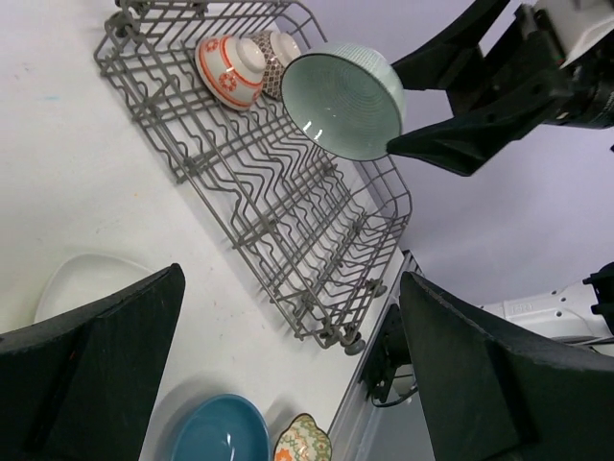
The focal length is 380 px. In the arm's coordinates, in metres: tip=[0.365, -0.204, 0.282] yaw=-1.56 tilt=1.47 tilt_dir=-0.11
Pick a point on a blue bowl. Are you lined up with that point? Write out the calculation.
Blue bowl: at (226, 427)
Where the gripper would land if lowered vertically: (61, 364)
Offset right in the image ≈ 0.169 m
Offset up in the image ≈ -0.039 m
Image right, in the arm's axes = (cos(yaw), sin(yaw)) = (cos(-1.56), sin(-1.56)) = (0.011, -1.000)
Image up, in the arm's axes = (-sin(yaw), cos(yaw)) = (1.000, 0.011)
Move = offset right × image right + offset up × image up = 0.169 × (0.011, -1.000) + (-0.039) × (1.000, 0.011) = (-0.037, -0.169) m
Target = tip + move = (0.365, -0.204) + (-0.037, -0.169) = (0.328, -0.373) m
Distance to move = √((-0.037)² + (-0.169)²) = 0.173 m
Lined up (within 0.02 m)? 0.173 ≥ 0.02, so no
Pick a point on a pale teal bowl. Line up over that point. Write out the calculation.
Pale teal bowl: at (342, 91)
Where the gripper would land if lowered vertically: (61, 364)
Offset right in the image ≈ 0.070 m
Offset up in the image ≈ 0.191 m
Image right, in the arm's axes = (cos(yaw), sin(yaw)) = (cos(-1.56), sin(-1.56)) = (0.011, -1.000)
Image up, in the arm's axes = (-sin(yaw), cos(yaw)) = (1.000, 0.011)
Move = offset right × image right + offset up × image up = 0.070 × (0.011, -1.000) + 0.191 × (1.000, 0.011) = (0.192, -0.068) m
Target = tip + move = (0.365, -0.204) + (0.192, -0.068) = (0.557, -0.272) m
Distance to move = √(0.192² + (-0.068)²) = 0.204 m
Already lined up (within 0.02 m)? 0.204 ≥ 0.02, so no
